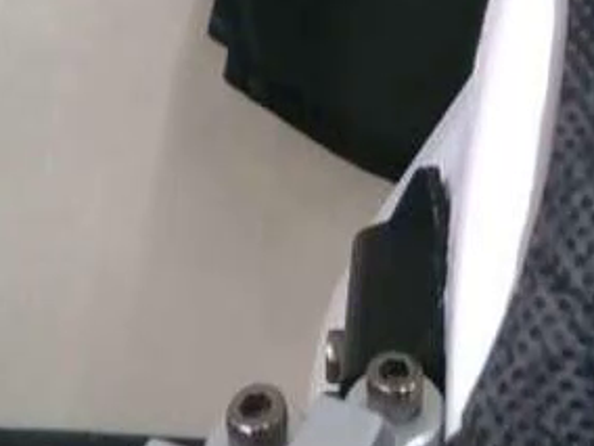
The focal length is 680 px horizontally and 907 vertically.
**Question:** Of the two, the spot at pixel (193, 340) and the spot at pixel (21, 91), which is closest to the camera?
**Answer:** Closer: the spot at pixel (21, 91)

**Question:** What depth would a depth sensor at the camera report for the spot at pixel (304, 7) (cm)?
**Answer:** The spot at pixel (304, 7) sits about 33.6 cm away.

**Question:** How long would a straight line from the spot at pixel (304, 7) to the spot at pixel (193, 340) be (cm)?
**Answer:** approx 26.8 cm

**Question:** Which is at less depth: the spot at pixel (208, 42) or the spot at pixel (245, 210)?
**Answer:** The spot at pixel (208, 42) is the nearer one.

